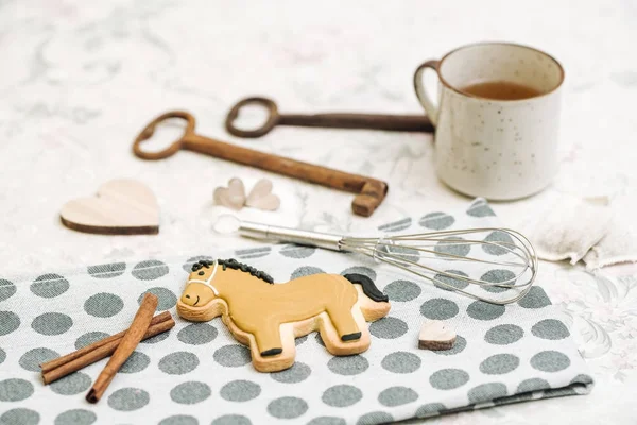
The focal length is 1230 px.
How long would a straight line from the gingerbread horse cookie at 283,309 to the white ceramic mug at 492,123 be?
7.0 in.
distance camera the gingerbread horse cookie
25.1 in.
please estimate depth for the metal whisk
27.4 in.
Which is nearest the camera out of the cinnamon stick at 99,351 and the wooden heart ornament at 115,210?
The cinnamon stick.
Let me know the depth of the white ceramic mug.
28.3 in.
